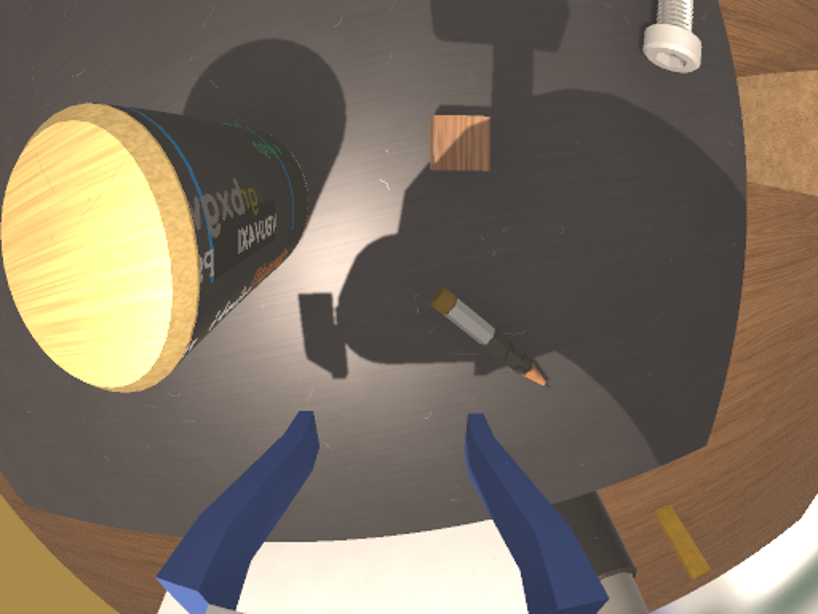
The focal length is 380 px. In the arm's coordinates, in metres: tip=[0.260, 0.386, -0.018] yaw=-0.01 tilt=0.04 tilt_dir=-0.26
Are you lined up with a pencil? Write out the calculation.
Pencil: at (484, 334)
Going straight down, the gripper lands at: (391, 375)
Offset right in the picture ≈ 0.047 m
Offset up in the picture ≈ 0.028 m
Picture right, in the arm's axes = (cos(yaw), sin(yaw)) = (cos(-0.01), sin(-0.01)) = (1.000, -0.010)
Picture up, in the arm's axes = (-sin(yaw), cos(yaw)) = (0.010, 1.000)
Move = offset right · picture right + offset up · picture up = 0.047 · (1.000, -0.010) + 0.028 · (0.010, 1.000) = (0.047, 0.028) m
Goal = tip + move = (0.260, 0.386) + (0.047, 0.028) = (0.307, 0.414) m
Length of the move = √(0.047² + 0.028²) = 0.055 m
Lined up (within 0.02 m)? 0.055 ≥ 0.02, so no
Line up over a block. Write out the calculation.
Block: at (460, 143)
Going straight down, the gripper lands at: (391, 375)
Offset right in the picture ≈ 0.029 m
Offset up in the picture ≈ 0.117 m
Picture right, in the arm's axes = (cos(yaw), sin(yaw)) = (cos(-0.01), sin(-0.01)) = (1.000, -0.010)
Picture up, in the arm's axes = (-sin(yaw), cos(yaw)) = (0.010, 1.000)
Move = offset right · picture right + offset up · picture up = 0.029 · (1.000, -0.010) + 0.117 · (0.010, 1.000) = (0.030, 0.117) m
Goal = tip + move = (0.260, 0.386) + (0.030, 0.117) = (0.290, 0.503) m
Length of the move = √(0.030² + 0.117²) = 0.121 m
Lined up before moving (within 0.02 m)? 0.121 ≥ 0.02, so no
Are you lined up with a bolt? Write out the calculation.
Bolt: at (673, 37)
Going straight down, the gripper lands at: (391, 375)
Offset right in the picture ≈ 0.131 m
Offset up in the picture ≈ 0.183 m
Picture right, in the arm's axes = (cos(yaw), sin(yaw)) = (cos(-0.01), sin(-0.01)) = (1.000, -0.010)
Picture up, in the arm's axes = (-sin(yaw), cos(yaw)) = (0.010, 1.000)
Move = offset right · picture right + offset up · picture up = 0.131 · (1.000, -0.010) + 0.183 · (0.010, 1.000) = (0.133, 0.182) m
Goal = tip + move = (0.260, 0.386) + (0.133, 0.182) = (0.393, 0.568) m
Length of the move = √(0.133² + 0.182²) = 0.225 m
Lined up (within 0.02 m)? 0.225 ≥ 0.02, so no
